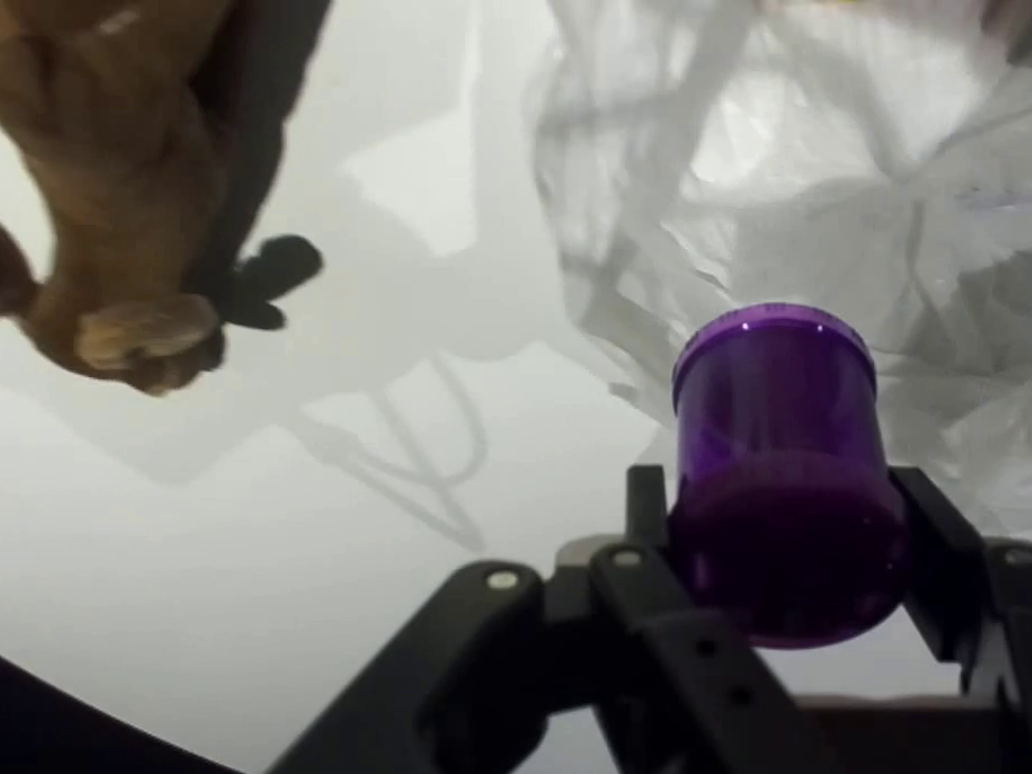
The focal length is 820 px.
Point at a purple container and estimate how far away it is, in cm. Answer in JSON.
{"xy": [785, 518], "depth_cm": 13.8}
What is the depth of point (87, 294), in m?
0.282
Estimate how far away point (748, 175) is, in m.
0.300
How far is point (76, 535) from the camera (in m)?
0.440
